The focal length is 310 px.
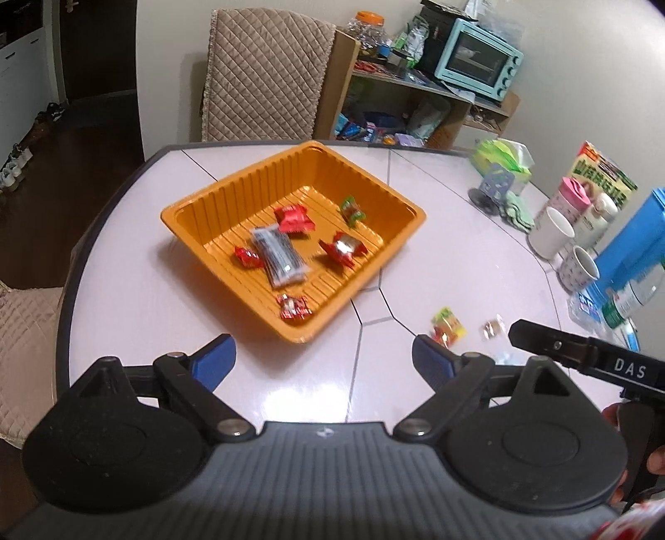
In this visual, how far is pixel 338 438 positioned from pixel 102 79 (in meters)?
3.062

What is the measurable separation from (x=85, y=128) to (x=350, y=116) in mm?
2028

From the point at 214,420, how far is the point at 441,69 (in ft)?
4.459

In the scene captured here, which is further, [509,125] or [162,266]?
[509,125]

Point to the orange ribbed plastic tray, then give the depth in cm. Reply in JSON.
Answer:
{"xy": [199, 199], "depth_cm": 33.7}

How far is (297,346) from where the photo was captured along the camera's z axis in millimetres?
325

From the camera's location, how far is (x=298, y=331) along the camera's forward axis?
10.22 inches

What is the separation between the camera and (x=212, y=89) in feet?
2.992

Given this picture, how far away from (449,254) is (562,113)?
114.5 centimetres

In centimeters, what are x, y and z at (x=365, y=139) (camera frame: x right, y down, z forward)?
(16.7, -51.0, 120.7)

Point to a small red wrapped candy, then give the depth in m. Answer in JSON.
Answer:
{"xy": [247, 258], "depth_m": 0.356}

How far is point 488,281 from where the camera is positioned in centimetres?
46.2

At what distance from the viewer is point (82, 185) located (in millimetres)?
1339

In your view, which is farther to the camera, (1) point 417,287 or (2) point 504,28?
(2) point 504,28

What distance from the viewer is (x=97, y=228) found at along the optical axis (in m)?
0.350

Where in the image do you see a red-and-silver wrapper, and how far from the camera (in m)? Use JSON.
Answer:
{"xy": [347, 245], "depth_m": 0.381}

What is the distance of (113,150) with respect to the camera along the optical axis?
5.149ft

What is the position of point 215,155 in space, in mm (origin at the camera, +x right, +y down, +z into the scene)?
(-193, -190, 503)

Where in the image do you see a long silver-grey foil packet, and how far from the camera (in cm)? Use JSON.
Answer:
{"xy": [278, 258], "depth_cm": 35.9}

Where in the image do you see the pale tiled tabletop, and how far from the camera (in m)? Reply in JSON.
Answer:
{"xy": [124, 299], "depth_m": 0.303}

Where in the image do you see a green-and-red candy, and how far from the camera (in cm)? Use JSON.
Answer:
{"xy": [352, 210], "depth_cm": 44.9}

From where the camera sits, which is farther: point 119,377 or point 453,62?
point 453,62

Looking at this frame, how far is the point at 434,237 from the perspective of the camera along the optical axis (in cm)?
49.4
